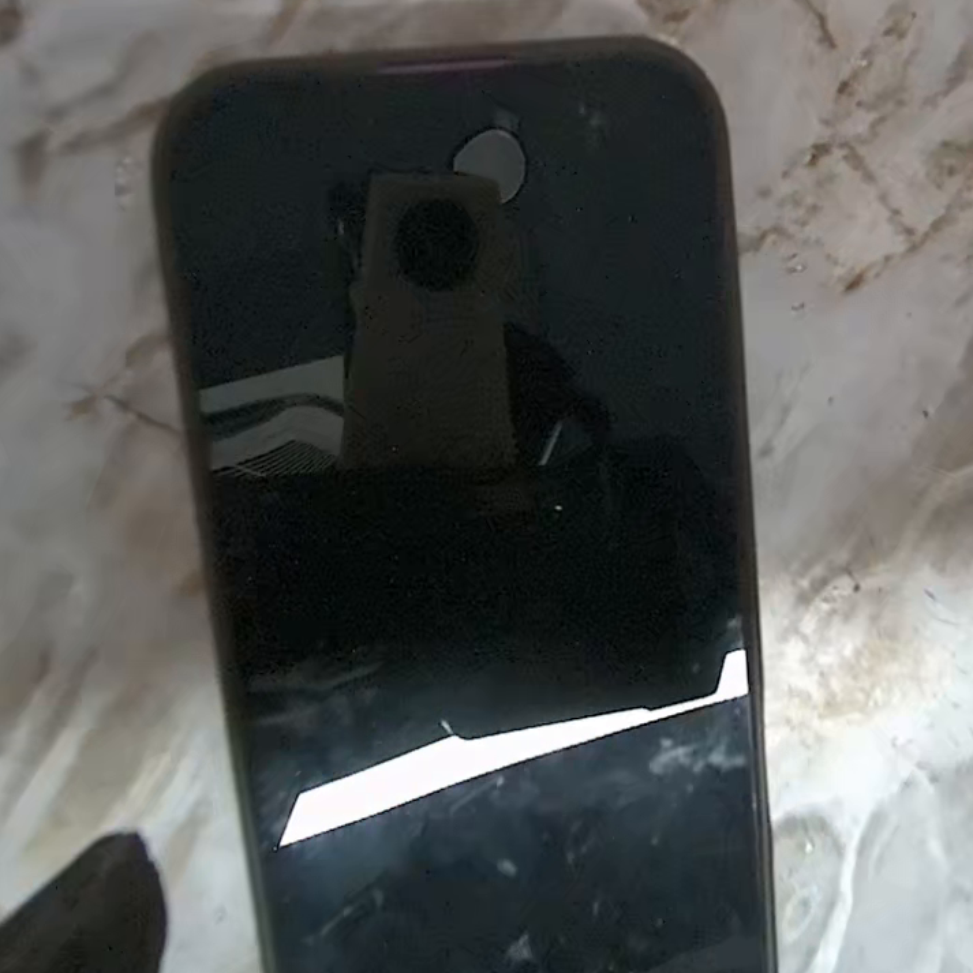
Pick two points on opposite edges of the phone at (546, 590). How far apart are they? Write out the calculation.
Real span ~ 7.5 cm
Edge pixels: (215, 613), (752, 576)
Apparent span = sqrt((752 - 215)**2 + (613 - 576)**2) = 538 px
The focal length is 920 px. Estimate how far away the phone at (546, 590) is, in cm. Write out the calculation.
Depth = focal length * real span / apparent span = 920 * 7.5 / 538 = 12.8 cm
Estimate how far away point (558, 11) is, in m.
0.13
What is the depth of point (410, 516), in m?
0.12
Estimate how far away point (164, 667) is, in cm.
13.0
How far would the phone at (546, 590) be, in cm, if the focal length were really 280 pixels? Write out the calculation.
Depth = focal length * real span / apparent span = 280 * 7.5 / 538 = 3.9 cm
